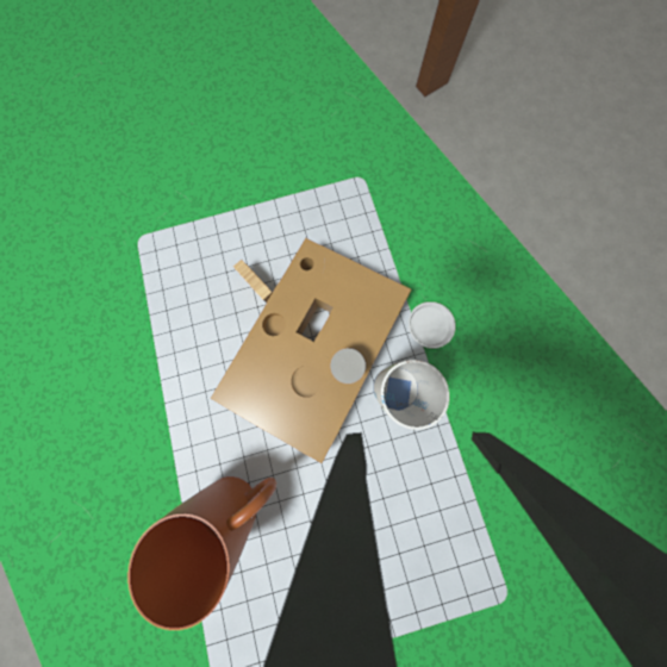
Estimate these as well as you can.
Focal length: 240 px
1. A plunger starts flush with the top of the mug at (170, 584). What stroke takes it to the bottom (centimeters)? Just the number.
8.1
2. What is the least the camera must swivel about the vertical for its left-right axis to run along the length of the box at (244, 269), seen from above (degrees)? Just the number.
48
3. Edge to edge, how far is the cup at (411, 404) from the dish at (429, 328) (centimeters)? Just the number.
3.2
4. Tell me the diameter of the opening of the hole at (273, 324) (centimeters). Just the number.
2.5
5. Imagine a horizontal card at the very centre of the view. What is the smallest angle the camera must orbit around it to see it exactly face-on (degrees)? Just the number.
9
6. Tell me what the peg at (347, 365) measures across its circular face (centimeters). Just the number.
3.2
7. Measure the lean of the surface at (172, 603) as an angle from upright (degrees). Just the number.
3
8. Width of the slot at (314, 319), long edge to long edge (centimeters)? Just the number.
2.2
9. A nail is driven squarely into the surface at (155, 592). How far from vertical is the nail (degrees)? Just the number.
88
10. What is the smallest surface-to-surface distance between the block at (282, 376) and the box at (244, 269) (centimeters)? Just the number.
0.6
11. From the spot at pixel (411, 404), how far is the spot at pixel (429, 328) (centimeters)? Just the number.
9.0
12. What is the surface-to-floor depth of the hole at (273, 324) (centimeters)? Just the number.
1.2
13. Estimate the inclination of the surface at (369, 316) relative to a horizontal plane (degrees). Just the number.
0
